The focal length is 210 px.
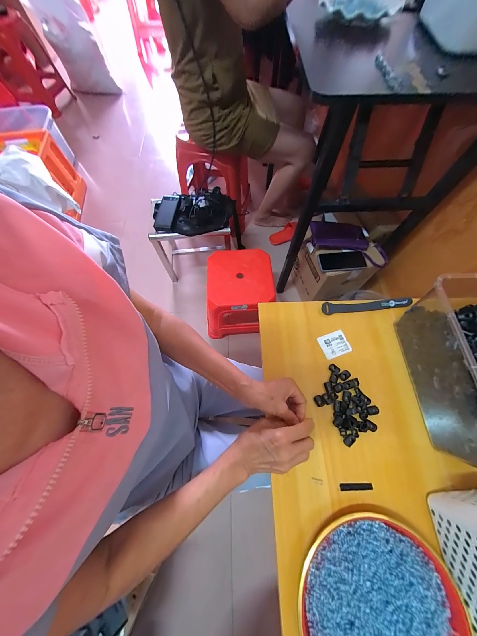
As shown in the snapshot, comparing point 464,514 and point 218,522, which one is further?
point 218,522

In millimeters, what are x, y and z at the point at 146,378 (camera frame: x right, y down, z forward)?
(-113, 75, 263)

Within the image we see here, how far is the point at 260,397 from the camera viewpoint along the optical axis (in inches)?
13.04

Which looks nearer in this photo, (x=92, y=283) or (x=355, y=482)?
(x=92, y=283)

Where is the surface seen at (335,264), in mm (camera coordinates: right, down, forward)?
(355, -196, 776)

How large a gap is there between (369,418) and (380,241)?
74.1cm

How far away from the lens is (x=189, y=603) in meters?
0.642

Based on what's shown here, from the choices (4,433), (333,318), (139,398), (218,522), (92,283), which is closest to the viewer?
(4,433)

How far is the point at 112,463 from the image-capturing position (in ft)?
0.722

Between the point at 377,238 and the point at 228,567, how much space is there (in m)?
1.264

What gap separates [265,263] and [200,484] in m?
0.674

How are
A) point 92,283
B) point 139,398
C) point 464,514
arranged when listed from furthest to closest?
point 464,514 > point 139,398 > point 92,283

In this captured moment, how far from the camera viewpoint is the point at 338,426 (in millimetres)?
385

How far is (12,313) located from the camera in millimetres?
151

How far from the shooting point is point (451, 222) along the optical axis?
2.130 ft

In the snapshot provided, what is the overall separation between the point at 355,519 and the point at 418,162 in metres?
0.812

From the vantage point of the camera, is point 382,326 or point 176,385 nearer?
point 176,385

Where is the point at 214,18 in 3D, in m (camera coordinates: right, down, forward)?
(-0.060, -0.765, 0.544)

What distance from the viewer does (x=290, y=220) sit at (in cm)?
122.6

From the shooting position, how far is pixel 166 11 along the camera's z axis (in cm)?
55.5

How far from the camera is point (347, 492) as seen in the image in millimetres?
352

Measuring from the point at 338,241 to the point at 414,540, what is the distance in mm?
793

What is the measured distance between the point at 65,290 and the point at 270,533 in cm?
93.0
